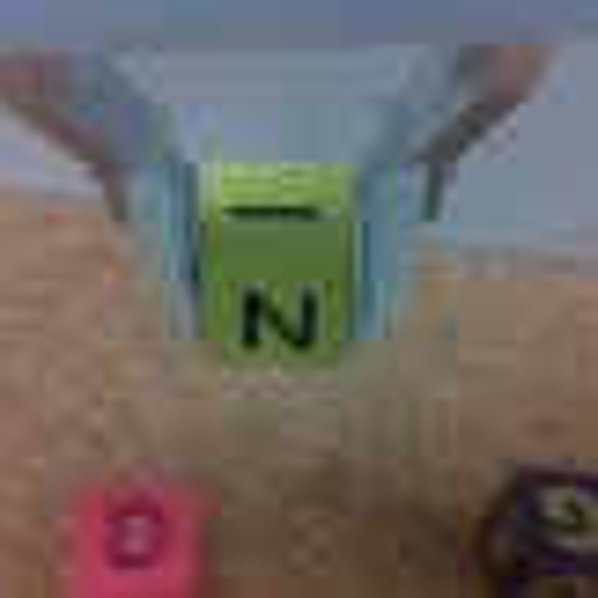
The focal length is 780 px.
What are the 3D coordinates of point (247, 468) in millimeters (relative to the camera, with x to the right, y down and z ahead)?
(-18, 61, 278)

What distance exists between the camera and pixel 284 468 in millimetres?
279

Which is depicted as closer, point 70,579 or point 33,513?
point 70,579

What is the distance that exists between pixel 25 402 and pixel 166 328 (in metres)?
0.060

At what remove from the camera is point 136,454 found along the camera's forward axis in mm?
275

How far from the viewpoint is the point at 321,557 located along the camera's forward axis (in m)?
0.260

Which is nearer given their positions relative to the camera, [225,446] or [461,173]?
[225,446]

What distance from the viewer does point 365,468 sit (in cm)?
28.4

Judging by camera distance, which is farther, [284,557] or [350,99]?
[350,99]

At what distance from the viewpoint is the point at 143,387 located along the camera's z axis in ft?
0.961

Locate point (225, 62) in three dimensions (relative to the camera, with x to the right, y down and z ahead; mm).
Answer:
(-29, -95, 311)

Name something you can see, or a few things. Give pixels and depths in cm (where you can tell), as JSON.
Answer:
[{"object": "yellow block", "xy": [291, 269]}, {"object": "purple block", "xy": [557, 535], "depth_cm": 23.6}, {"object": "red block", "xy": [143, 542], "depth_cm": 21.9}]

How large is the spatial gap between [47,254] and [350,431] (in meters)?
0.147

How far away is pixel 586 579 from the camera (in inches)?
9.32

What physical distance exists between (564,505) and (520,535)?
0.67 inches

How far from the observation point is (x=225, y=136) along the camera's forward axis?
0.334 meters

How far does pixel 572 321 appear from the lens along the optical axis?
13.69 inches

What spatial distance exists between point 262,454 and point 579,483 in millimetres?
108
